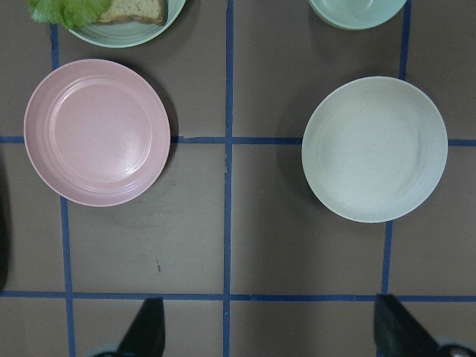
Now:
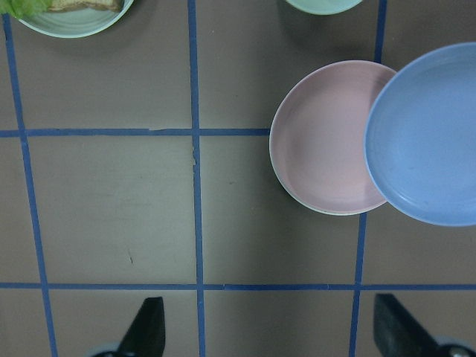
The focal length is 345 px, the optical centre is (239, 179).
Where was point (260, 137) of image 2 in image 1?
[290, 146]
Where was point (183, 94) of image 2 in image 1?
[218, 104]
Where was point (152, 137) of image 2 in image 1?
[186, 145]
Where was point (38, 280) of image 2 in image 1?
[63, 289]
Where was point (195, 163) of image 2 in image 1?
[226, 170]
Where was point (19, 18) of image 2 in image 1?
[69, 29]
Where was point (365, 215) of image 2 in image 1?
[392, 222]
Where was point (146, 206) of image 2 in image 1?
[177, 213]
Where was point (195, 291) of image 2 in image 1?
[221, 301]
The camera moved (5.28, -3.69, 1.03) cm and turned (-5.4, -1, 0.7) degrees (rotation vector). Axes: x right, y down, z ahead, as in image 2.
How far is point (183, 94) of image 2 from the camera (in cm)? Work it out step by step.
In image 1: (218, 104)
Lens distortion: small
With the camera's turn undone = (218, 104) rotated by (5.4, 1, -0.7) degrees = (222, 69)
Shift in x = 222 − 183 = 39 px
Pixels from centre = 222 − 239 = -17 px
Depth = (focal length × move right − pixels from centre × move ahead) ÷ shift = (345 × 5.28 − (-17) × 1.03) ÷ 39 = (1821.6 − (-17.51)) ÷ 39 = 1839.11 ÷ 39 = 47.2 cm
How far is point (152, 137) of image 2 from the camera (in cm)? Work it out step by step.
In image 1: (186, 145)
Lens distortion: small
With the camera's turn undone = (186, 145) rotated by (5.4, 1, -0.7) degrees = (191, 113)
Shift in x = 191 − 152 = 39 px
Pixels from centre = 191 − 239 = -48 px
Depth = (focal length × move right − pixels from centre × move ahead) ÷ shift = (345 × 5.28 − (-48) × 1.03) ÷ 39 = (1821.6 − (-49.44)) ÷ 39 = 1871.04 ÷ 39 = 48.0 cm
